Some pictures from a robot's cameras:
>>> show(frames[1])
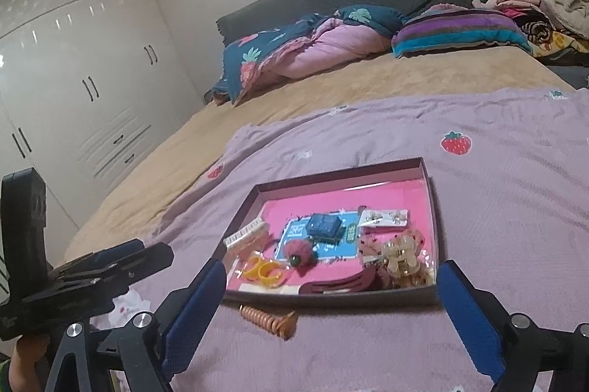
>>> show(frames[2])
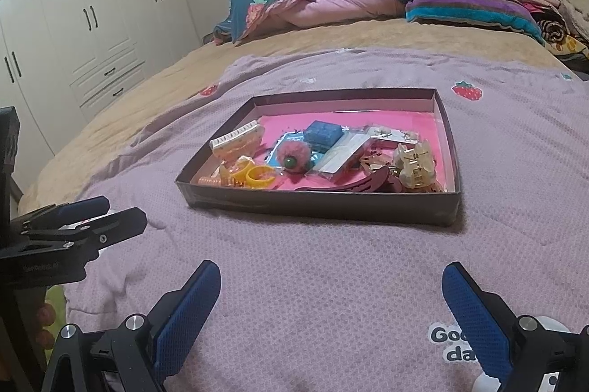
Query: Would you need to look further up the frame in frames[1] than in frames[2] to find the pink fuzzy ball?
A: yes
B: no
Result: B
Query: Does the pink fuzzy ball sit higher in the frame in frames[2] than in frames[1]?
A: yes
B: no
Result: A
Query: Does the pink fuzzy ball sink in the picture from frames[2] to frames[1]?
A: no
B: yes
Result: B
